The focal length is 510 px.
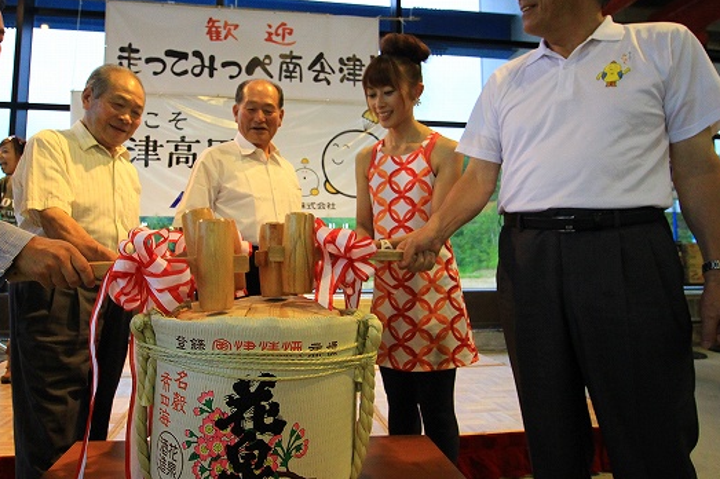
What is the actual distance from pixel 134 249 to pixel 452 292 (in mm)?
1081

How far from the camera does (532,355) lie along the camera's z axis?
1.22 meters

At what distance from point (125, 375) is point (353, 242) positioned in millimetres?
3443

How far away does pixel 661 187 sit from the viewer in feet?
3.84

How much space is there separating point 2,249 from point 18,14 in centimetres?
456

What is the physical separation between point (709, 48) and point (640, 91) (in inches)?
245

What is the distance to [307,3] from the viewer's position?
4.99 meters

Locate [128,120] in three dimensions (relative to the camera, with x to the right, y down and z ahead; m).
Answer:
(-0.77, -0.40, 1.63)

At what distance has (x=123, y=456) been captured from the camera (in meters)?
1.05

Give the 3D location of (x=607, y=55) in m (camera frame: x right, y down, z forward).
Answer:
(0.58, -0.43, 1.24)

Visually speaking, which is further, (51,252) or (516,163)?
(516,163)

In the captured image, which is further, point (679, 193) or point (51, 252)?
point (679, 193)

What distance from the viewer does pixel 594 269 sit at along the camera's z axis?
1.14 metres

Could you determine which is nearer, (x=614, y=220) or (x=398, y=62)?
(x=614, y=220)

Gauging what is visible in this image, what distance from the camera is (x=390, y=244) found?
1.26 meters

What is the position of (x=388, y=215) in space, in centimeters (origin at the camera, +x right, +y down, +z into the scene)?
(9, -8, 167)

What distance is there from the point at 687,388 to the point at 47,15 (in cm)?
534

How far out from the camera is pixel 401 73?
1.66 metres

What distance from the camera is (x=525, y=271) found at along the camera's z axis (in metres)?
1.23

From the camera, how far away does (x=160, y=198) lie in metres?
3.77

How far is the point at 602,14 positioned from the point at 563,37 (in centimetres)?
13

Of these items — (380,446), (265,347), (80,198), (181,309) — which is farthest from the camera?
(80,198)

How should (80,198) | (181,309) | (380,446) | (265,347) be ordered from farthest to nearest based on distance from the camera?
(80,198)
(380,446)
(181,309)
(265,347)
